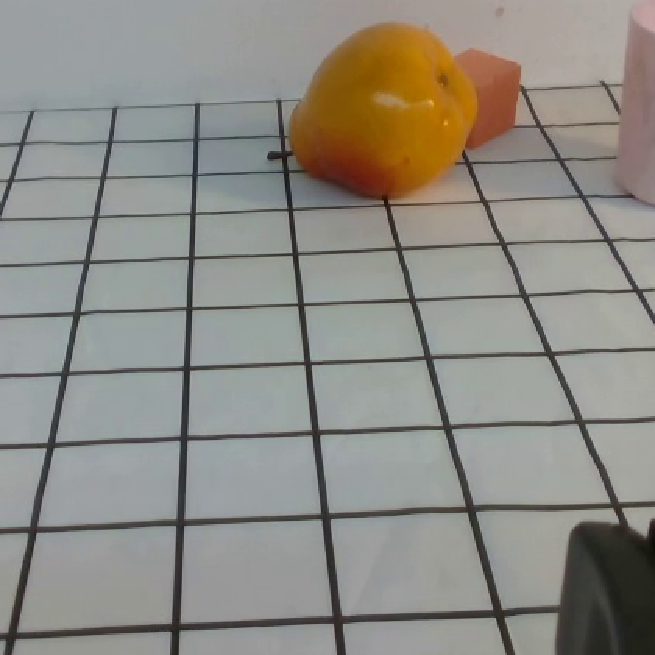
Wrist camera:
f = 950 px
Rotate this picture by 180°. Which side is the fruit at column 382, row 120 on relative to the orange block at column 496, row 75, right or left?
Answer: right
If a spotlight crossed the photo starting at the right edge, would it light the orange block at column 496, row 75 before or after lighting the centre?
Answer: before
